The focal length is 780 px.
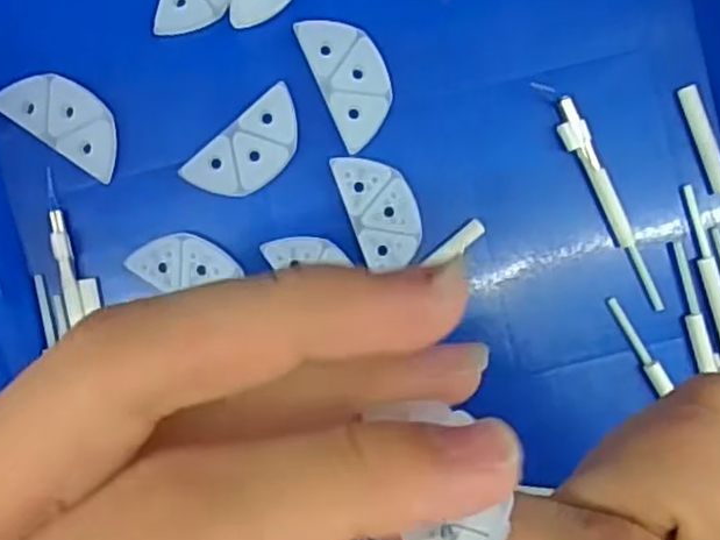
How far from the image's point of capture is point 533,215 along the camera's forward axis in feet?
0.807

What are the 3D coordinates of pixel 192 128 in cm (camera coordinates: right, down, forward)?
(-5.1, -4.3, 23.5)

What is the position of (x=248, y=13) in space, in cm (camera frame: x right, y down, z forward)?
(-3.2, -7.3, 22.1)

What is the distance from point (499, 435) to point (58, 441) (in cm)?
6.3

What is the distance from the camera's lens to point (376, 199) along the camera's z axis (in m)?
0.231

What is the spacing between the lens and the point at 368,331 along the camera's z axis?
0.376ft

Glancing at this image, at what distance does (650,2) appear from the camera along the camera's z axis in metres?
0.242

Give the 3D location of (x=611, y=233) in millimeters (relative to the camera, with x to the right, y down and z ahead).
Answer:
(76, -11, 242)

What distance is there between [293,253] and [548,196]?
3.20 inches

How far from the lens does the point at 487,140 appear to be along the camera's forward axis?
247 millimetres

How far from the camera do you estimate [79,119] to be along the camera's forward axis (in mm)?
225

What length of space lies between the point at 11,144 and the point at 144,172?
0.129 feet

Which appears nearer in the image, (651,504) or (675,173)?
(651,504)

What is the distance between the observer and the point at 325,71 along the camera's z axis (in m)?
0.229

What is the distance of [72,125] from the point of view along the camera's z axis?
22.5 cm

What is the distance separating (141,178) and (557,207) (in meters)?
0.127

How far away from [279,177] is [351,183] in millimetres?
21

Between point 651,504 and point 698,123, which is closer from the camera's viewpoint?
point 651,504

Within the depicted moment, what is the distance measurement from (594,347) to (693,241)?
44mm

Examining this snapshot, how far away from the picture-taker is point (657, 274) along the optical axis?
0.799 feet

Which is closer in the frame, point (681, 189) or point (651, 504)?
point (651, 504)
